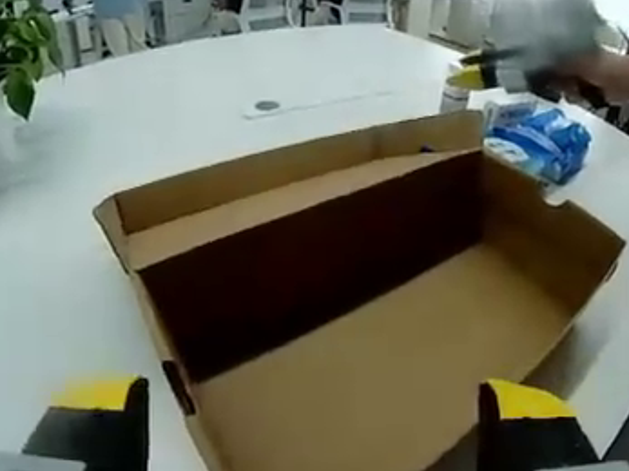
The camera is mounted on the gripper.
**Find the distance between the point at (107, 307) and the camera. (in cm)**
around 27.2 cm

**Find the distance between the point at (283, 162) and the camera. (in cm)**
around 38.3 cm

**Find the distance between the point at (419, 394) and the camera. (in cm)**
around 22.9 cm

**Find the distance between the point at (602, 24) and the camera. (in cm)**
around 25.6 cm

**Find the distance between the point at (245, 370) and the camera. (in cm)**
around 23.9 cm

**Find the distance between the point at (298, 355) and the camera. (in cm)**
around 25.0 cm

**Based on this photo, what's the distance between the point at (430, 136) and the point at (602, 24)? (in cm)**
around 23.0 cm

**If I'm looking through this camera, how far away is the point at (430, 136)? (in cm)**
around 36.6 cm

